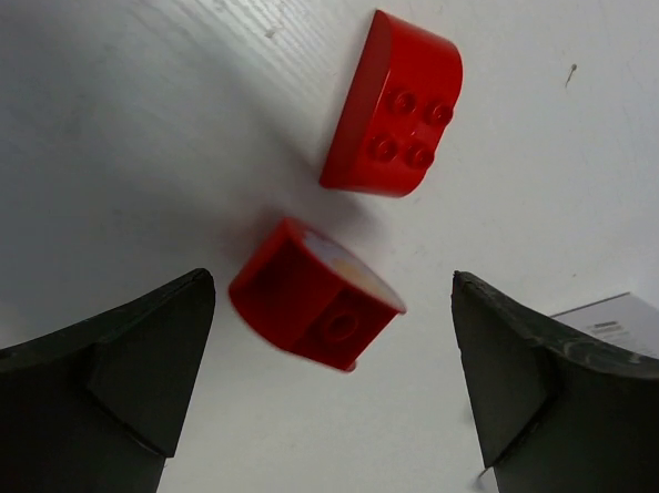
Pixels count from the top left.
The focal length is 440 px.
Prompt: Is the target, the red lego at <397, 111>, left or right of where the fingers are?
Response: Right.

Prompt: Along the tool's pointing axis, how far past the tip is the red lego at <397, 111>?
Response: Around 0.036 m.

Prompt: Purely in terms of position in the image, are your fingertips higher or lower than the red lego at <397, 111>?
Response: Lower.

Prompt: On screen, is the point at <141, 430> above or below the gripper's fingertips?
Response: Below.

